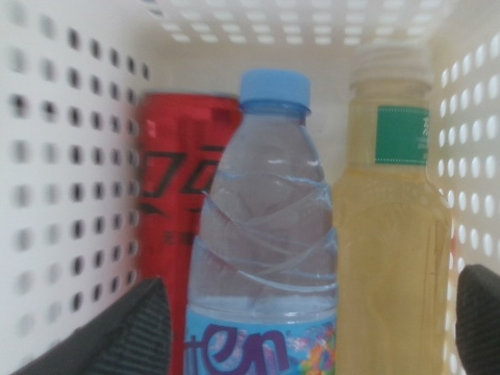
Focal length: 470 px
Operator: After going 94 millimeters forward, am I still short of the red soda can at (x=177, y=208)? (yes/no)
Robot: yes
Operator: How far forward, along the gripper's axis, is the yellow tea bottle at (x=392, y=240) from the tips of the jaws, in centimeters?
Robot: About 9.2 centimeters.
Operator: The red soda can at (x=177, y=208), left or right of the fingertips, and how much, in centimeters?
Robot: Something like 6.7 centimeters left.
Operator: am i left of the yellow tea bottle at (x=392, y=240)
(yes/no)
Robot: yes
